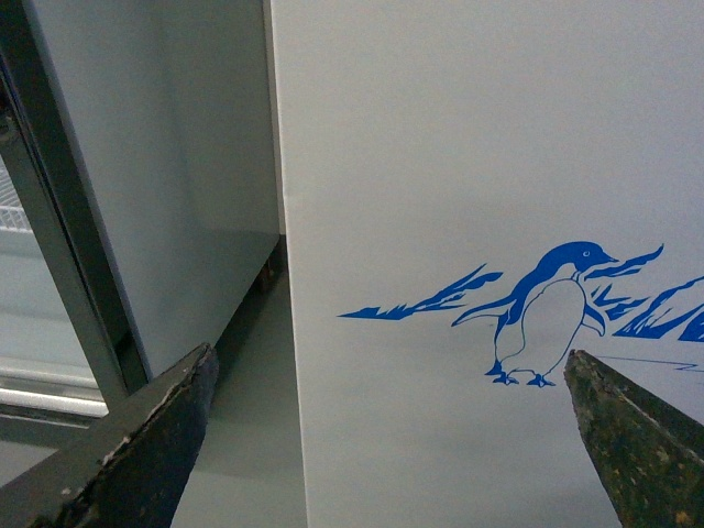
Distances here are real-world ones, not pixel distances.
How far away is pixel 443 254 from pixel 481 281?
3.0 centimetres

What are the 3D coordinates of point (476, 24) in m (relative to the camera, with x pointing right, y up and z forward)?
(0.057, 0.112, 0.198)

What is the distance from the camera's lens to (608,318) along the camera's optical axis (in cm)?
27.6

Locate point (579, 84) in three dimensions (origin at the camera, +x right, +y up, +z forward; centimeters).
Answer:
(10.8, 8.9, 20.7)

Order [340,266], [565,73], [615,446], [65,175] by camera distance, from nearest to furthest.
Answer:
1. [615,446]
2. [565,73]
3. [340,266]
4. [65,175]

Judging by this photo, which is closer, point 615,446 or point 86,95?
point 615,446

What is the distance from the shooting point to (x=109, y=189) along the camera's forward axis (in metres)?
0.428

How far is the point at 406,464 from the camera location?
379 mm

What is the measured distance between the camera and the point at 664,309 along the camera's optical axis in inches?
10.60

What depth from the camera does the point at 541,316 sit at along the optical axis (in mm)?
281

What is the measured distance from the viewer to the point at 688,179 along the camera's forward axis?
0.743ft

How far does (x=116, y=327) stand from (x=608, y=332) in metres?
0.454

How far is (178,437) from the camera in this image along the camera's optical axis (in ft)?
0.267

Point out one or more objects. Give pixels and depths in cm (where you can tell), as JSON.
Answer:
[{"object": "fridge", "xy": [463, 165], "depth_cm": 23.1}, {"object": "framed glass door", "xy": [50, 219]}, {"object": "grey upright cabinet", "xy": [165, 165]}]

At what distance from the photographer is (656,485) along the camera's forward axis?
0.074m

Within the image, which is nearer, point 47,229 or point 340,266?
point 340,266

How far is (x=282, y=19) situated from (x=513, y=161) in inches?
5.24

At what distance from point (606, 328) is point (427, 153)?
0.166 m
